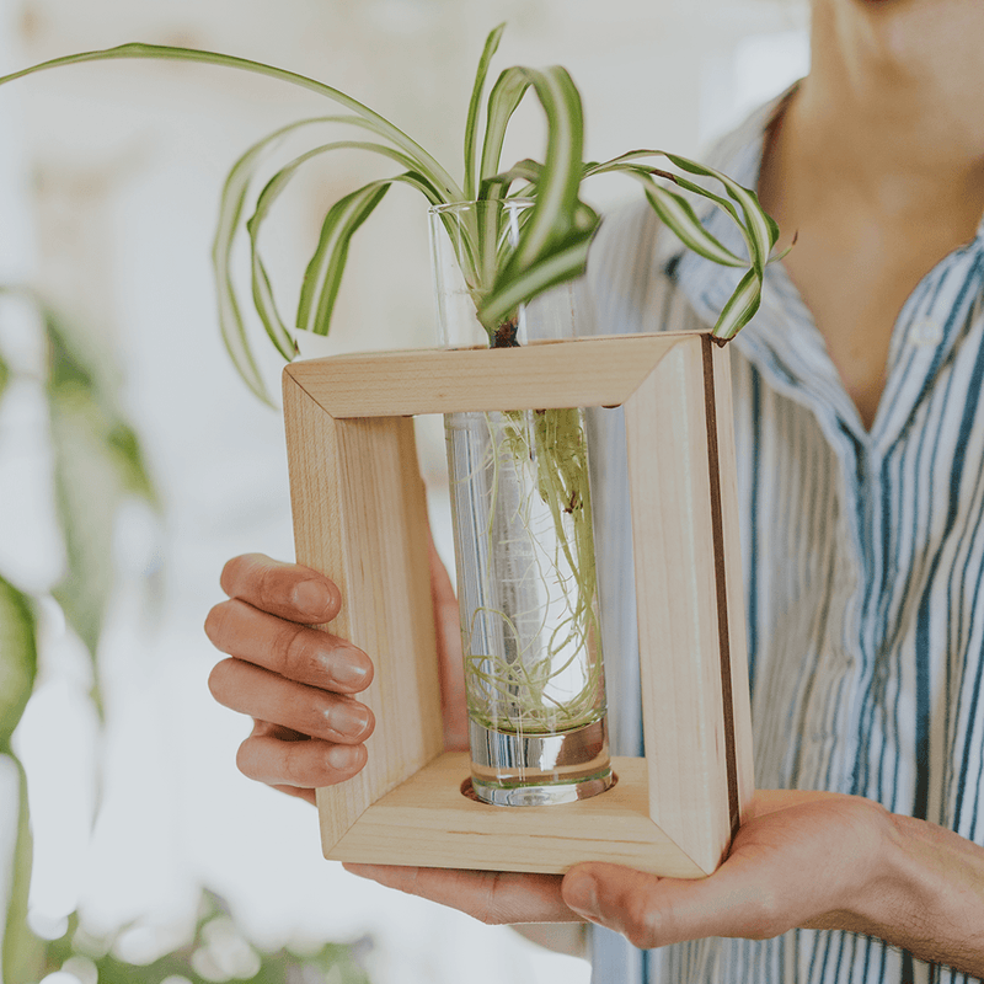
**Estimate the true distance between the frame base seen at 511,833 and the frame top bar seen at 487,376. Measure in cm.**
My estimate is 14.1 centimetres.

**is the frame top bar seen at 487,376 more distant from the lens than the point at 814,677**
No.

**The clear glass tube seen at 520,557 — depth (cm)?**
About 44.8 centimetres from the camera.

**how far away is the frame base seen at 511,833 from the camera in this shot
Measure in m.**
About 0.451 metres from the camera.

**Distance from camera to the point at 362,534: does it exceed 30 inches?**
No.

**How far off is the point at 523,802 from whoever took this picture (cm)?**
46.3 centimetres from the camera.

